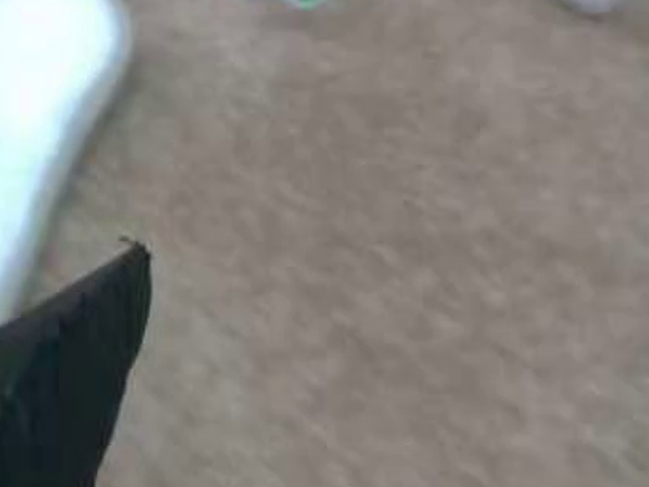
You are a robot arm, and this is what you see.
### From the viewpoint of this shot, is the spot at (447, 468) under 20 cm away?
no

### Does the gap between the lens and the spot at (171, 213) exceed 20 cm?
yes

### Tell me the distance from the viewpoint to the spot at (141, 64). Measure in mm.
The spot at (141, 64) sits about 432 mm away.

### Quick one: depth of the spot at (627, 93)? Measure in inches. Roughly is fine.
It's about 19 in away.

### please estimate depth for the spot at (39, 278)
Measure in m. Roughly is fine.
Roughly 0.33 m from the viewpoint.

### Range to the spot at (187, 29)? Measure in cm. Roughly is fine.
I'd say 46 cm.

